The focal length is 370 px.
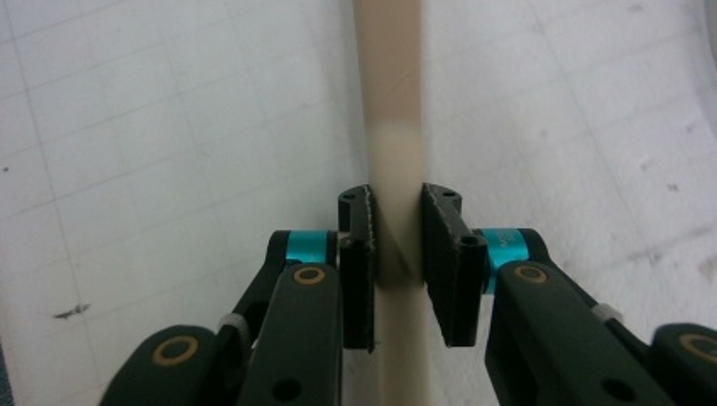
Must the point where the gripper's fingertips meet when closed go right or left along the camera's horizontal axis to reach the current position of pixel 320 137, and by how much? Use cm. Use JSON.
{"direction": "left", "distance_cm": 2.1}

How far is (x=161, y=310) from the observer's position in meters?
0.110

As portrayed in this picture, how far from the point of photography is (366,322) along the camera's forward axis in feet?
0.239

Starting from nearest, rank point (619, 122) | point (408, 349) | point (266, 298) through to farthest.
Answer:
point (266, 298), point (408, 349), point (619, 122)

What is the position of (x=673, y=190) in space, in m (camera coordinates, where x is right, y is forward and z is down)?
(0.095, 0.110, -0.004)

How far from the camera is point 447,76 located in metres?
0.117

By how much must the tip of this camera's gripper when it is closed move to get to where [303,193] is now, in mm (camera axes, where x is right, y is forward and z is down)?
(-26, 1, -9)

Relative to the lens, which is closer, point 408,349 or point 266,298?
point 266,298

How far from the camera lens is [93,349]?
0.109 metres

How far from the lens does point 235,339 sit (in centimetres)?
6.0

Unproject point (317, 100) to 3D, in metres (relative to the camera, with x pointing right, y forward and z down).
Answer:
(-0.013, 0.117, -0.033)

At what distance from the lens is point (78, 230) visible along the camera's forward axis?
11.4 cm

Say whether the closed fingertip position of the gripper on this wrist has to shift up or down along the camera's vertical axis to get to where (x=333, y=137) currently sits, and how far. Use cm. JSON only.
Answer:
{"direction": "up", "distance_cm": 2.7}

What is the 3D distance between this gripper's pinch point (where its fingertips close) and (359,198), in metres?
0.027

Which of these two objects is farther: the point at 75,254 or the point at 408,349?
the point at 75,254

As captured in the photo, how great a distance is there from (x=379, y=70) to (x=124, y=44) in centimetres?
9.0

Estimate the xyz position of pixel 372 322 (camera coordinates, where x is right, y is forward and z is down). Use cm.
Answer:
(0.3, 7.6, 2.5)

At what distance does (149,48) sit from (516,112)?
122mm

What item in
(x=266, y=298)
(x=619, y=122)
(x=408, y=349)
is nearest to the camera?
(x=266, y=298)

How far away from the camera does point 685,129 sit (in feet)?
0.367

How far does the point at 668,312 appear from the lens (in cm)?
10.5

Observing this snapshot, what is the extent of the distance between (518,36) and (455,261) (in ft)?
0.290

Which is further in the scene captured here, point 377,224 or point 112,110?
point 112,110

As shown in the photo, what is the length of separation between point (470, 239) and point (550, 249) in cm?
5.3

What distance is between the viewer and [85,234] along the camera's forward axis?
114 millimetres

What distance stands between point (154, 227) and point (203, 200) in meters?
0.017

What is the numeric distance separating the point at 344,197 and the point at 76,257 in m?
0.089
